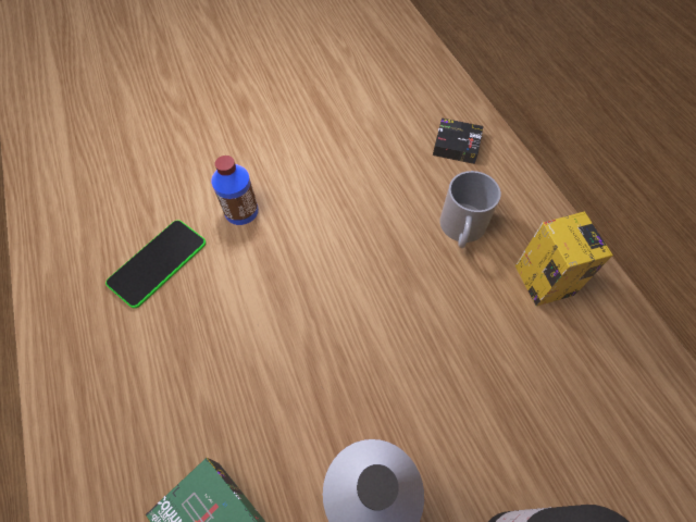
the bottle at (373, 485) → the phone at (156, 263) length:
57.2 cm
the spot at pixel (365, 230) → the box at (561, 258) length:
31.6 cm
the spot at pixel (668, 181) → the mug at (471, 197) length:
120.8 cm
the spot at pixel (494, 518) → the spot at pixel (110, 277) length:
66.1 cm
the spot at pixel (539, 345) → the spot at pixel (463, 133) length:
41.1 cm
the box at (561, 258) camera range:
64.4 cm
